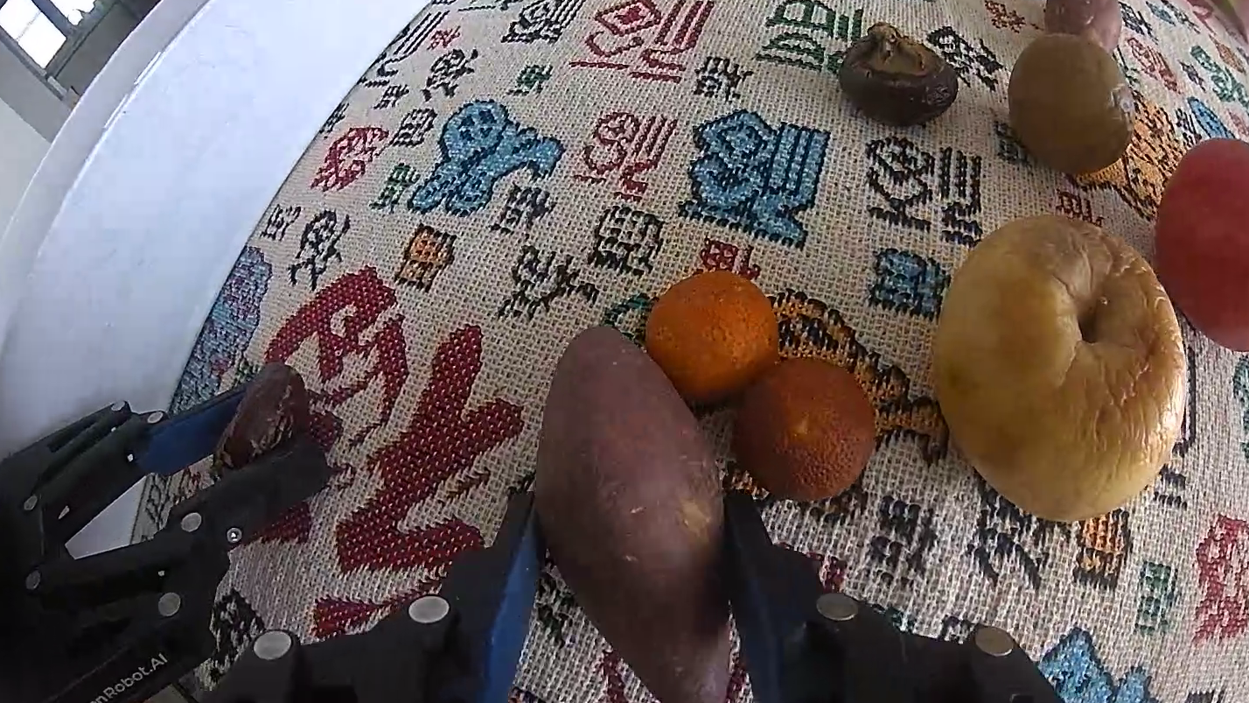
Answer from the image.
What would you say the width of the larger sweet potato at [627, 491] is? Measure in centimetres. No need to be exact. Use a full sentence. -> The estimated width of the larger sweet potato at [627, 491] is 4 centimetres.
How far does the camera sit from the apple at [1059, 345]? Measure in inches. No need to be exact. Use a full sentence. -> The distance between the lens and the apple at [1059, 345] is 3 inches.
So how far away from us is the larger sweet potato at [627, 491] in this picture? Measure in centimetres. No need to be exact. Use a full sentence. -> From the lens, the larger sweet potato at [627, 491] is about 10 centimetres away.
